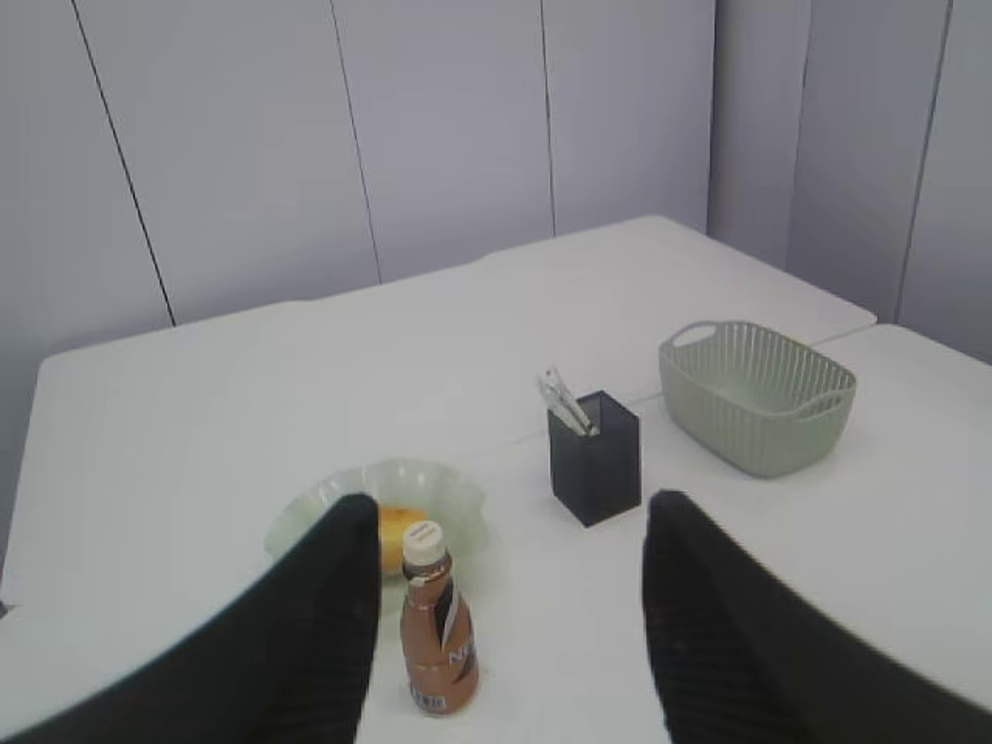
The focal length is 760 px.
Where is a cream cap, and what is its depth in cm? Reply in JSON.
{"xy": [423, 543], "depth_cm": 54.3}
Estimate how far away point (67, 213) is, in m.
1.17
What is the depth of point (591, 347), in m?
1.09
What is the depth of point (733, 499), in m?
0.78
